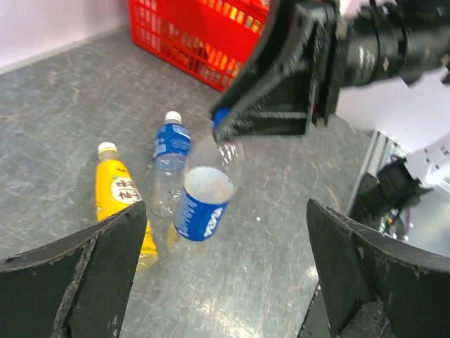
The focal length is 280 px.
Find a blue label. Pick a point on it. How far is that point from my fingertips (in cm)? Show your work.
Where the fingertips would meet: at (225, 206), depth: about 14.9 cm
Blue label: at (172, 140), depth: about 48.3 cm
Forward = object depth - fingertip depth = 48.3 - 14.9 = 33.4 cm
Right of the fingertips: about -9.7 cm
Down from the fingertips: about -7.1 cm
Total distance = sqrt(forward^2 + right^2 + down^2) = sqrt(33.4^2 + (-9.7)^2 + (-7.1)^2) = 35.5 cm
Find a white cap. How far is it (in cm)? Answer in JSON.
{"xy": [172, 115], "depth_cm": 53.8}
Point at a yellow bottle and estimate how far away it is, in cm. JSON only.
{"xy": [116, 191], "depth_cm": 40.3}
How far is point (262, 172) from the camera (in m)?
0.59
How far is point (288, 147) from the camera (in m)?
0.66
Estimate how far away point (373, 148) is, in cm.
77.1
